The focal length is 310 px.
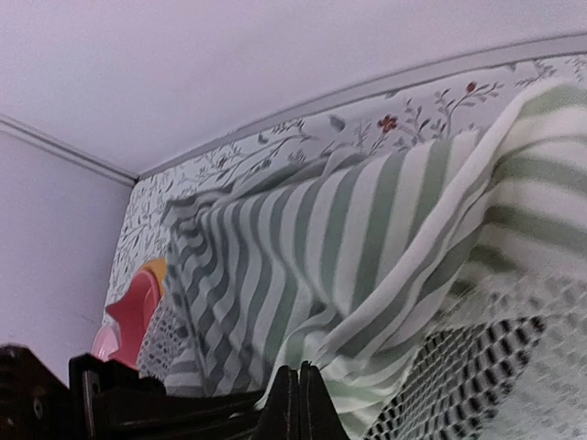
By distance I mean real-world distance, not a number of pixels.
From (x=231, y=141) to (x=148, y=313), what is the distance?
26.5 centimetres

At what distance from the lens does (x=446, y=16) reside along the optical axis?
0.662ft

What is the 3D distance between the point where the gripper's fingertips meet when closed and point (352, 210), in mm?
82

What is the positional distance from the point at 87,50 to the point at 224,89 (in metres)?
0.189

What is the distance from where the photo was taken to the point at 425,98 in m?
0.237

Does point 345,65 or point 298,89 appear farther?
point 298,89

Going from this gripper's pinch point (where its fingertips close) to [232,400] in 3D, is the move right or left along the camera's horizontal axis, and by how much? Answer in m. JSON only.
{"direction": "left", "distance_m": 0.031}

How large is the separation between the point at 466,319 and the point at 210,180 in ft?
1.166

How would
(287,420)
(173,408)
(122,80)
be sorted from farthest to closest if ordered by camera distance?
1. (122,80)
2. (173,408)
3. (287,420)

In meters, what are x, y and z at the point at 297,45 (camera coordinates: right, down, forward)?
(0.002, -0.167, 0.271)

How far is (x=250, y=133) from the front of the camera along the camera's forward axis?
15.33 inches

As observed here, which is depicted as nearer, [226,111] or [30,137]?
[226,111]

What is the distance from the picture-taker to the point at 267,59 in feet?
0.966

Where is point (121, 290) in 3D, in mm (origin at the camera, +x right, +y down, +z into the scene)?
(-334, 138, 529)

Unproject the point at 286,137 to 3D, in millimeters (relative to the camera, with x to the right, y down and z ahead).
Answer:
(-9, -88, 338)

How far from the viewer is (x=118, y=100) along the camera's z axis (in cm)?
39.3

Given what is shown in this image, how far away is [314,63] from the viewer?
0.959ft

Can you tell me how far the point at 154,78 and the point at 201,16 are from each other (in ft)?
0.429

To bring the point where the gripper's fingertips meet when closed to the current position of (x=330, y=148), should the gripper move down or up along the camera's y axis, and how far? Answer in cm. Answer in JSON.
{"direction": "up", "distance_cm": 11.8}

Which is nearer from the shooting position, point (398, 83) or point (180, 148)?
point (398, 83)

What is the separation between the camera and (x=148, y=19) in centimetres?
24.9

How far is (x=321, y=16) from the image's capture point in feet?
0.765

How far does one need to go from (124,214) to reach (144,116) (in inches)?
14.41

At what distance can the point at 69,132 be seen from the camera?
0.500m

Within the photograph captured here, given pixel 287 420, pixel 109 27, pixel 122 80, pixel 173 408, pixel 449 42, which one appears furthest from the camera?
pixel 122 80

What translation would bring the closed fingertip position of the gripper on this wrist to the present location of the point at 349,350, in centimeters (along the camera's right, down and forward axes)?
(2.3, 0.6, 3.5)

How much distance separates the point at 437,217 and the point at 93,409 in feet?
0.609
